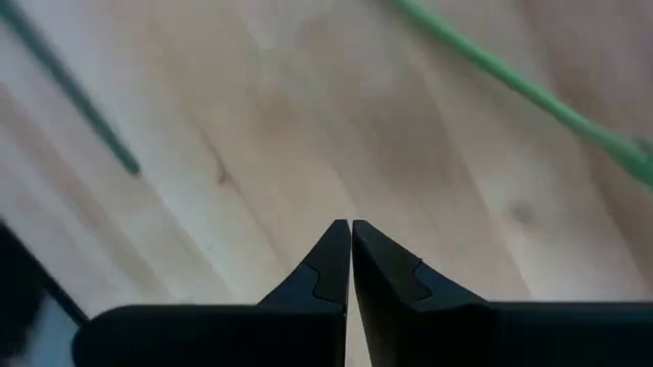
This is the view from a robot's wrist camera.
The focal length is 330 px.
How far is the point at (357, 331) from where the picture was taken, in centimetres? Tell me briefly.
In camera coordinates, the point at (357, 331) has a depth of 16.6 centimetres.
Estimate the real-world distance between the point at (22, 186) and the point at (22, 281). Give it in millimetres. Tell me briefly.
The distance from the point at (22, 186) to the point at (22, 281) is 84 millimetres.
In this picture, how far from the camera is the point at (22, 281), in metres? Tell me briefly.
The z-distance from the camera to the point at (22, 281) is 0.237 metres.
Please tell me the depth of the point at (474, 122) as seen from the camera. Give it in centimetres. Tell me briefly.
The point at (474, 122) sits 11.0 centimetres from the camera.
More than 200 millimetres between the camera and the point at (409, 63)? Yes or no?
no
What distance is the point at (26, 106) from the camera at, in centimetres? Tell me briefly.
From where the picture was taken, the point at (26, 106) is about 17.3 centimetres away.
